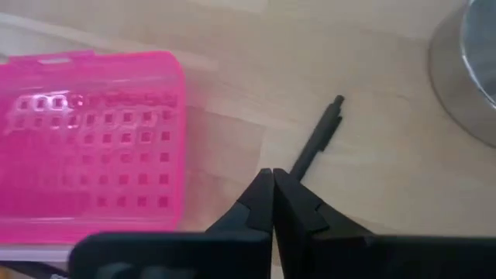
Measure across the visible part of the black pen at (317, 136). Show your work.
Actual span ≈ 1.3 cm
Opposite edges: (312, 133), (328, 143)
Span in pixels = sqrt((328 - 312)^2 + (143 - 133)^2) = 19 px
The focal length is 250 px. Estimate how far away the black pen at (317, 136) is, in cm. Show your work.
Distance = focal length * actual span / span in pixels = 250 * 1.3 / 19 = 17.1 cm
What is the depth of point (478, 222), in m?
0.163
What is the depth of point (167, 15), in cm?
22.6
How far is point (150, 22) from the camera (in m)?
0.227
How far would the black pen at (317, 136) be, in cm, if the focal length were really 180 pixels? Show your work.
Distance = focal length * actual span / span in pixels = 180 * 1.3 / 19 = 12.3 cm
